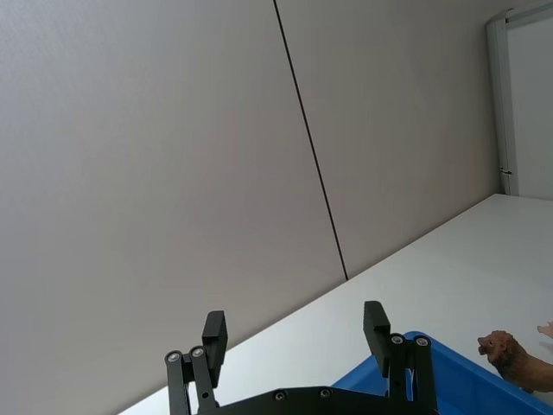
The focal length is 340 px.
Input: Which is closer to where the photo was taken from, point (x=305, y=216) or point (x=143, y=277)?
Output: point (x=143, y=277)
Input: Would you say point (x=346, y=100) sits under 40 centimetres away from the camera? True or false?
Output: false
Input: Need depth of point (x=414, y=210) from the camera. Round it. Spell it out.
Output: sixty-seven centimetres
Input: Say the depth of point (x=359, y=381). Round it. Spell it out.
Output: thirty-two centimetres
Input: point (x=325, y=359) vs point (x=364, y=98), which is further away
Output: point (x=364, y=98)
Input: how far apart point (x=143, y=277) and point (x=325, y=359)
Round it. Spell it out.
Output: twenty-seven centimetres
